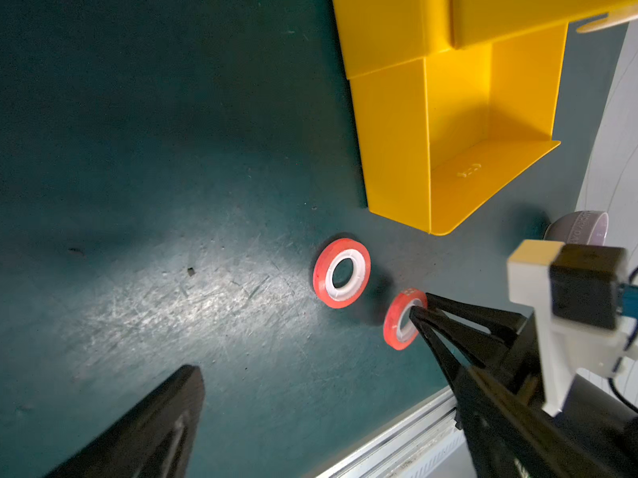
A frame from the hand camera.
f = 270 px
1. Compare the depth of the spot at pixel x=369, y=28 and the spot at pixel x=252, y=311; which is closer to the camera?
The spot at pixel x=369, y=28.
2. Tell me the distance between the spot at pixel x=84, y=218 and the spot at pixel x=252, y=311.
3.8 in.
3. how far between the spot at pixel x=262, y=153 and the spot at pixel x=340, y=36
3.2 in.
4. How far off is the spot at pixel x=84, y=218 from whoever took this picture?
4.7 in.
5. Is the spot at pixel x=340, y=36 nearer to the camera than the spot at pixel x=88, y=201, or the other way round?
The spot at pixel x=88, y=201.
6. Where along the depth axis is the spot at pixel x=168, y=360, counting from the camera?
6.1 in.
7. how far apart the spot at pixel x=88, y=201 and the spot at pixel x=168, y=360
3.4 in.
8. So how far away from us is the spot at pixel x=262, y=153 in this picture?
6.1 in.
